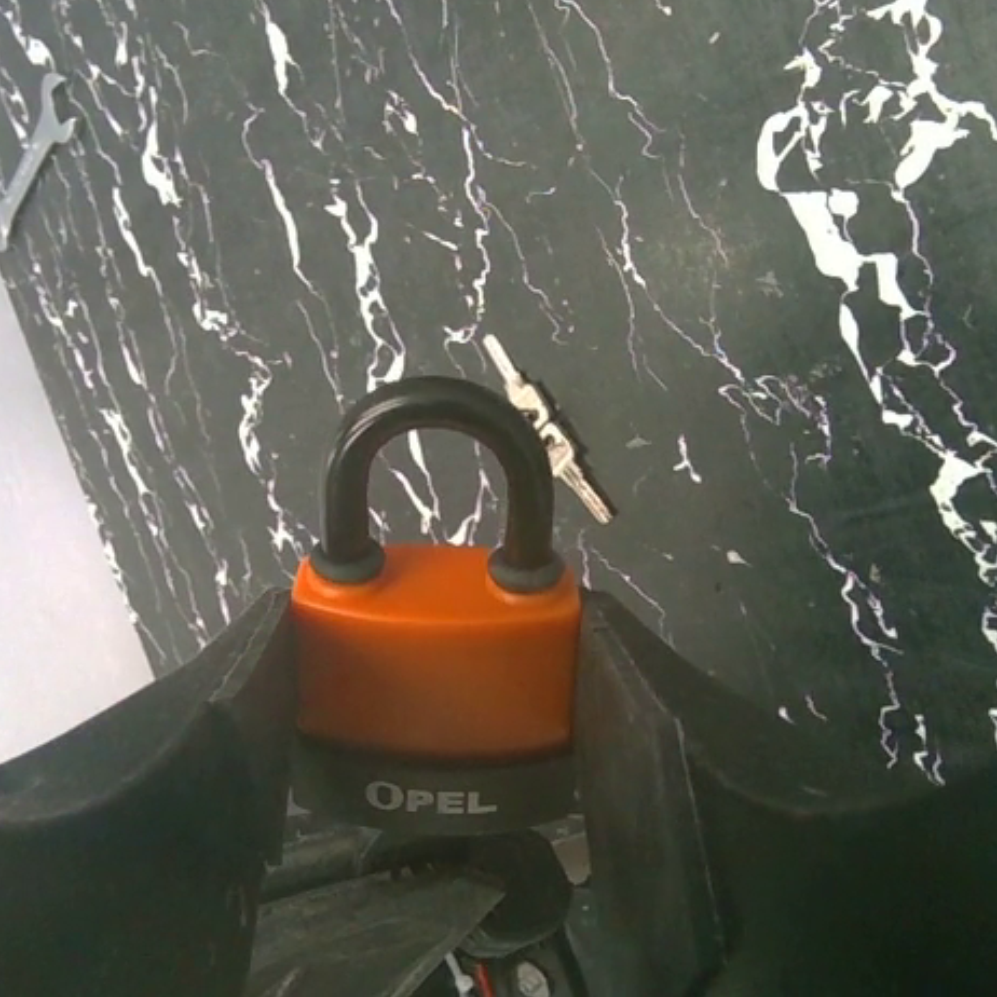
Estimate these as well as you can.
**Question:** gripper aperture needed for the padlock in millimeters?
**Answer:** 41 mm

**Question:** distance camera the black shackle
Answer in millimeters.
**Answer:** 124 mm

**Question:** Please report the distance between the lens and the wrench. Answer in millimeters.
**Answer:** 547 mm

